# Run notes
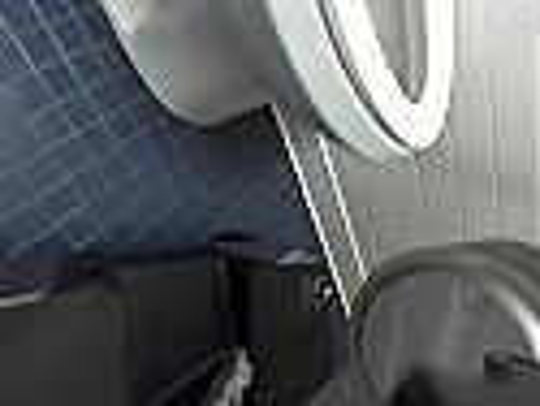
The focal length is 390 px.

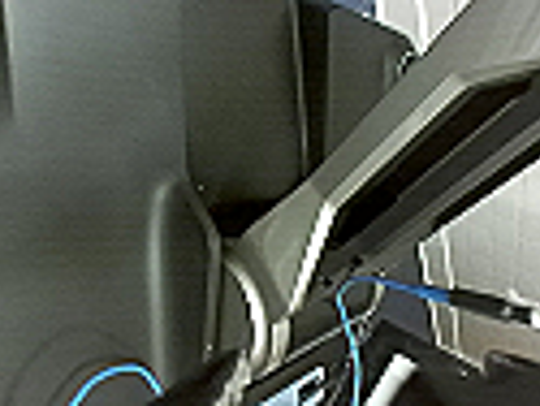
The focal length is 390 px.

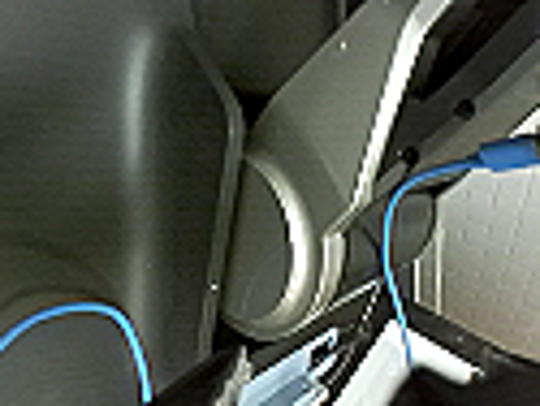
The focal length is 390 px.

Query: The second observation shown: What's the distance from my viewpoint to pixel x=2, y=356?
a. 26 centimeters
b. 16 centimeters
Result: a. 26 centimeters
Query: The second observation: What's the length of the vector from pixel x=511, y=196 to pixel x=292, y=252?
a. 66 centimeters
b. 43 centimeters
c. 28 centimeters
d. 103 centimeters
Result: d. 103 centimeters
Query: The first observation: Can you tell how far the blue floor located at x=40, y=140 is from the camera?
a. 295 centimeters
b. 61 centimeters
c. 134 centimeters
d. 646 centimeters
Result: b. 61 centimeters
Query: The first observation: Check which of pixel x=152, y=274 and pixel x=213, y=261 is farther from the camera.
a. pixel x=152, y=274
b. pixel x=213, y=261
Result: b. pixel x=213, y=261
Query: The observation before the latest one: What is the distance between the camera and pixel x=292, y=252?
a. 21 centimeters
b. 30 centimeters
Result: b. 30 centimeters
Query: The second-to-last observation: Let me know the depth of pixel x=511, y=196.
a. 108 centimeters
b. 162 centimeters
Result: a. 108 centimeters
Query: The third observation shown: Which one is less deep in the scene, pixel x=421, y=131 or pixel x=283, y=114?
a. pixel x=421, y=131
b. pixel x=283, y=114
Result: a. pixel x=421, y=131
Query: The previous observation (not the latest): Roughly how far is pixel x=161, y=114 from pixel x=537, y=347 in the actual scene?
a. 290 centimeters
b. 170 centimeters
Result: b. 170 centimeters
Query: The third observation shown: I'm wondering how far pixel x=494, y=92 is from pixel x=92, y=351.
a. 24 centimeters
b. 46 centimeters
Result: a. 24 centimeters
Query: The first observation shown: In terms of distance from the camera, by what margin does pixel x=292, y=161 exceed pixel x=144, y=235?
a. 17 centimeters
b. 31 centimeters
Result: b. 31 centimeters
